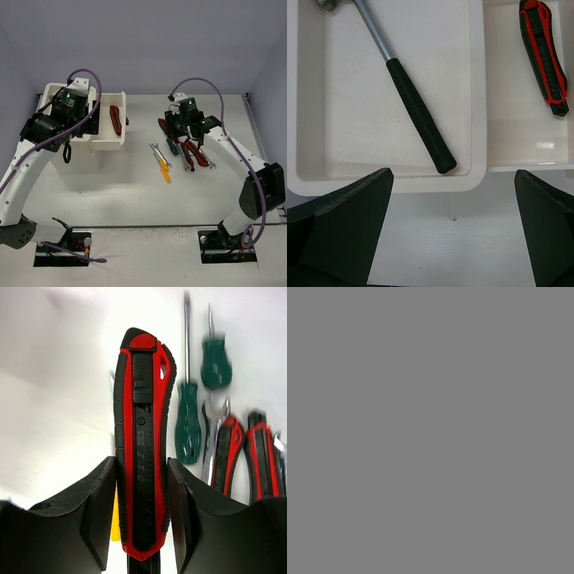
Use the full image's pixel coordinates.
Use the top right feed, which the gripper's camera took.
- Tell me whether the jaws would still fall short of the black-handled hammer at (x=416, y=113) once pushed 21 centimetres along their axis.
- No.
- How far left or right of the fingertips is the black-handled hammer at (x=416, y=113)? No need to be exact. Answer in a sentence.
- The lateral offset of the black-handled hammer at (x=416, y=113) from the gripper fingertips is 4 centimetres to the left.
